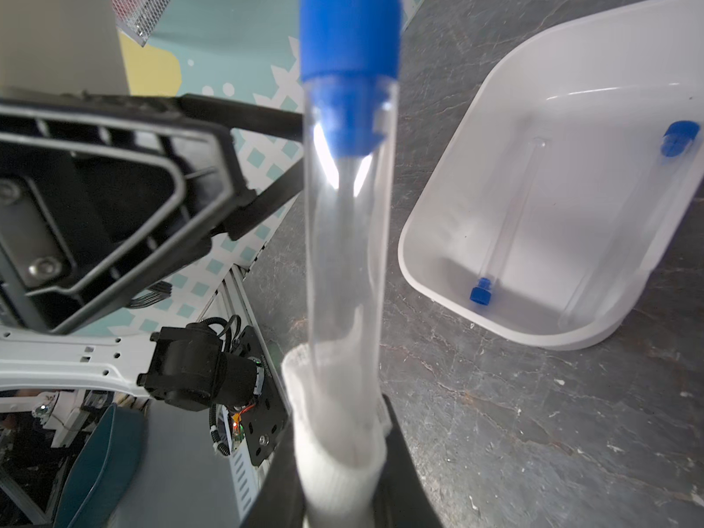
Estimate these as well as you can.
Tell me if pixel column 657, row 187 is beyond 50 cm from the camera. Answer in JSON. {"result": false}
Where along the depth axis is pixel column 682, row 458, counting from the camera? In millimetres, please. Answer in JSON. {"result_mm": 178}
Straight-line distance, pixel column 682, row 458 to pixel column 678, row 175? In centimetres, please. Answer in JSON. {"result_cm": 17.3}
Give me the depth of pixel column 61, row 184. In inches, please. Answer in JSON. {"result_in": 3.3}
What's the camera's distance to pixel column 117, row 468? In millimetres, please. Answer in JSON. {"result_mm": 547}
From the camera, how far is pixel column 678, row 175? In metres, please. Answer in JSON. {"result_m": 0.224}
